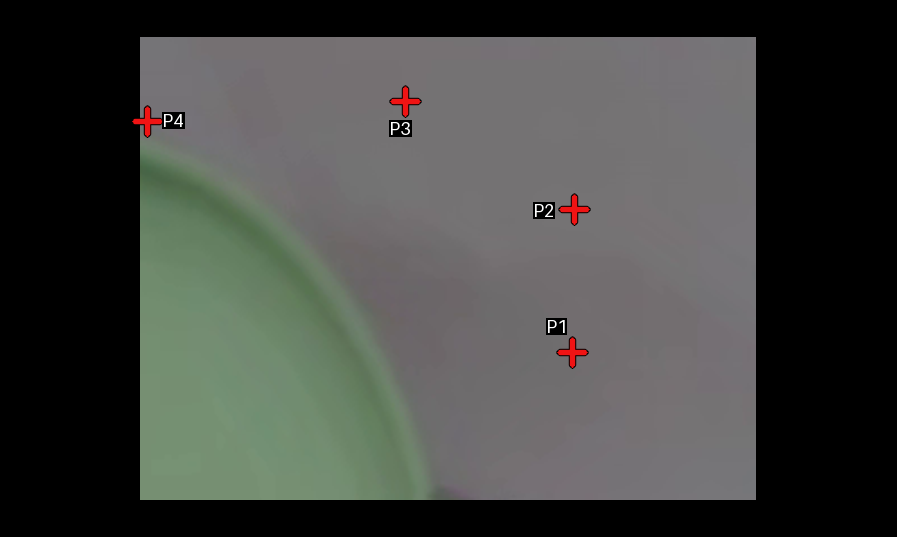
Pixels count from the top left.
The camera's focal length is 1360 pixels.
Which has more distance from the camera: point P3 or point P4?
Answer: point P4
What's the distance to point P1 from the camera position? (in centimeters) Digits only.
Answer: 50.6
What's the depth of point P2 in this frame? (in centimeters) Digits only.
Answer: 46.5
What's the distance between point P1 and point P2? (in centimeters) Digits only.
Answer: 6.5
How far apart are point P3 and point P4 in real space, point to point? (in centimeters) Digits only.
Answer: 14.5
